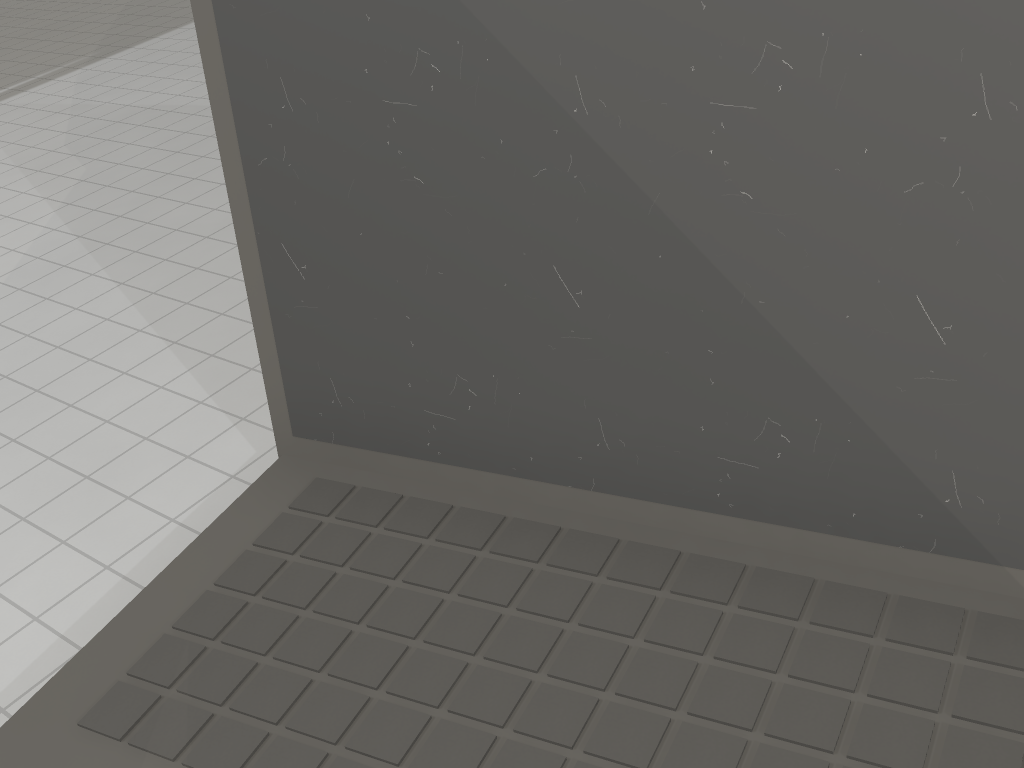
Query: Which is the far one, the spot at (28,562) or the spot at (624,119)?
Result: the spot at (28,562)
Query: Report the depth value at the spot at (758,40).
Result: 267 mm
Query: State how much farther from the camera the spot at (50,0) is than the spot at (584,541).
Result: 955 mm
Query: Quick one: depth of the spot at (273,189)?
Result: 357 mm
